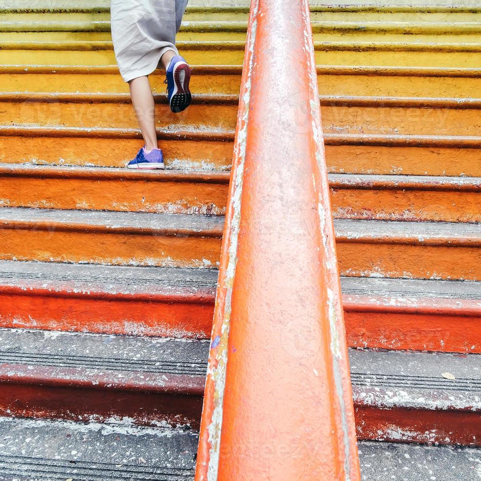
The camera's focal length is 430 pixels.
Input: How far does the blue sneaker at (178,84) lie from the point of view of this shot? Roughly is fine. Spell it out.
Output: one hundred eighty-three centimetres
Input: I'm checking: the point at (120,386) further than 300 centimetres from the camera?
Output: no
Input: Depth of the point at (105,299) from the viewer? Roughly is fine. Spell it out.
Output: one hundred thirty-nine centimetres
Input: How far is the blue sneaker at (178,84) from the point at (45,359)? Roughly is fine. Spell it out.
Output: one hundred eighteen centimetres
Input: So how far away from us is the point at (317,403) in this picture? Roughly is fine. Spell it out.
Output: seventy-five centimetres
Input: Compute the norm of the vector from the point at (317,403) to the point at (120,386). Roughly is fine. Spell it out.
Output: seventy-two centimetres
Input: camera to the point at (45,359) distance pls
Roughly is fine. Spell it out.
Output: one hundred thirty centimetres
